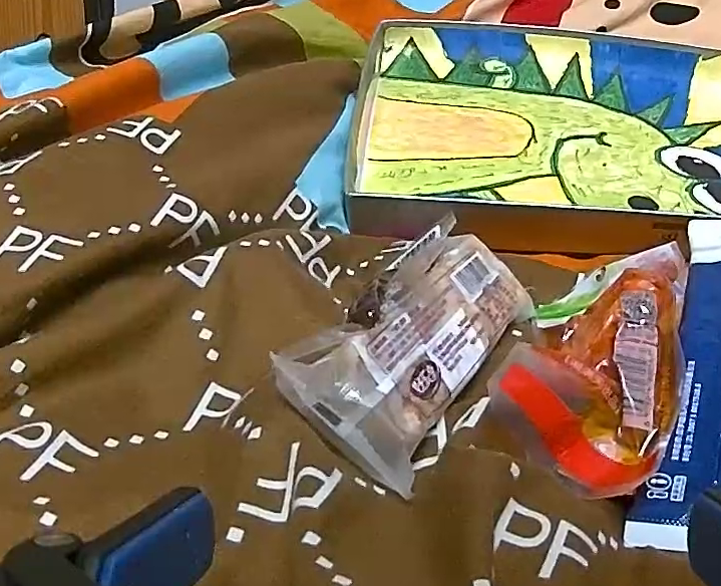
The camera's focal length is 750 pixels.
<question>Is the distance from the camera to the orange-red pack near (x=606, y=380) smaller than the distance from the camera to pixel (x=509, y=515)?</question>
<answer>No</answer>
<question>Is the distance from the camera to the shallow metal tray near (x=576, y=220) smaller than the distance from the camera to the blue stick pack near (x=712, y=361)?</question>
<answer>No</answer>
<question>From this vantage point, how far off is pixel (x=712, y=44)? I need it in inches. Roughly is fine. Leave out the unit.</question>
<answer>23</answer>
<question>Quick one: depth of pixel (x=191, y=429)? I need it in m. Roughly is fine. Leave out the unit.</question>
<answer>0.26</answer>
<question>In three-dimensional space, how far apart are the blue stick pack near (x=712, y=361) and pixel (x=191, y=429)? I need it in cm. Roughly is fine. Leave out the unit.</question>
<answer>19</answer>
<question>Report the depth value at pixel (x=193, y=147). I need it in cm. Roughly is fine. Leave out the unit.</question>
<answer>37</answer>
